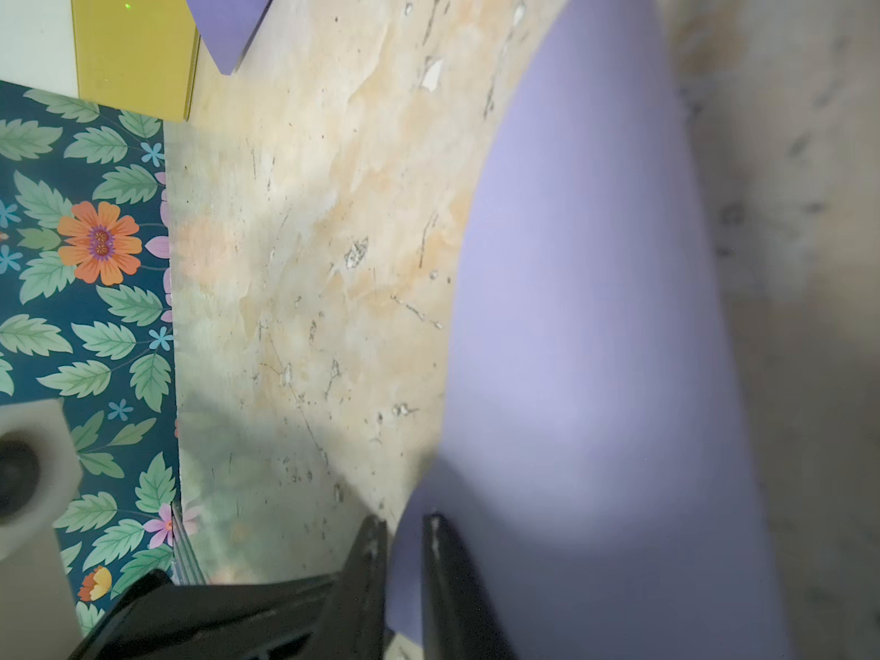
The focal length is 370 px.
- the purple paper @ <223, 31> left or right of hand: left
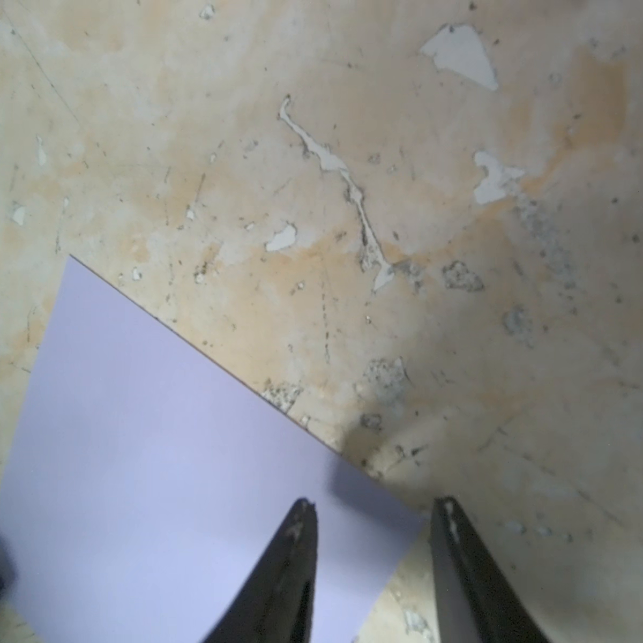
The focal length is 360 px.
- the purple paper @ <161, 472> left or right of hand: left
